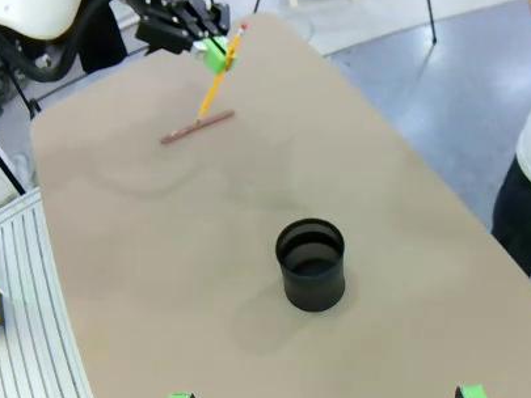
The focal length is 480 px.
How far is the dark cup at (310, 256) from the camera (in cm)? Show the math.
Real size ≈ 11.8 cm
Edges: (310, 219), (310, 310)
Size in pixels = 310 - 219 = 91 px
Distance = focal length · real size / size in pixels = 480 · 11.8 / 91 = 62.2 cm
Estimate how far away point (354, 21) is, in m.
2.48
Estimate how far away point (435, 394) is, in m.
0.56
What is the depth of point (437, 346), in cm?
59.0
